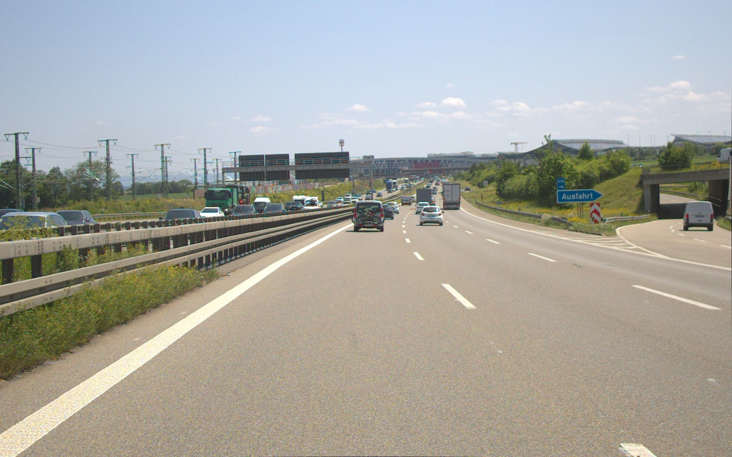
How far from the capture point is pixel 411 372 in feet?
40.1

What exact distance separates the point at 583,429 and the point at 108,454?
3288 mm

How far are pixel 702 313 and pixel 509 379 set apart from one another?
27.7 ft

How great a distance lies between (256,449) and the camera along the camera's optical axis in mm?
8205

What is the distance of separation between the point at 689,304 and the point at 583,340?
6.56 meters

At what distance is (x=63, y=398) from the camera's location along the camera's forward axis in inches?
403

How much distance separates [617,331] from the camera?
1641cm

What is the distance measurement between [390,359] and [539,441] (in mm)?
4727

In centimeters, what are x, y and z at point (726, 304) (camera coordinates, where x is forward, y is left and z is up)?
(2113, -587, -130)

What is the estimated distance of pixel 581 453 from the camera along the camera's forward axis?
8.20 m

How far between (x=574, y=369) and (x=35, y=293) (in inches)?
224

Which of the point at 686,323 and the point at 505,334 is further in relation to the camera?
the point at 686,323

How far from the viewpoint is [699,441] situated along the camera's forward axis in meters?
8.67

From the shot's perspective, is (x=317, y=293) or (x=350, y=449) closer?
(x=350, y=449)

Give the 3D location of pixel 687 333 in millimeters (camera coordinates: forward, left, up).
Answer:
(16249, -4030, -1354)

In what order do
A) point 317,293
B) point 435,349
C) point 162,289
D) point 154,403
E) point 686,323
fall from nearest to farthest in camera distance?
point 154,403
point 435,349
point 686,323
point 162,289
point 317,293

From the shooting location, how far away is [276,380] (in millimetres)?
11494

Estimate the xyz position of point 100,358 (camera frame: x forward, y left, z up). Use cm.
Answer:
(1307, 263, -134)

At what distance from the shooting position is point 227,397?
34.3 feet

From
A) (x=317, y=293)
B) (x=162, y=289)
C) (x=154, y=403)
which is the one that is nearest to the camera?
(x=154, y=403)

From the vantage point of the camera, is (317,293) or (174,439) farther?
(317,293)

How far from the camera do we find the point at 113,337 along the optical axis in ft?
49.3

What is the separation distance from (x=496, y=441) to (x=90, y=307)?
7126 mm
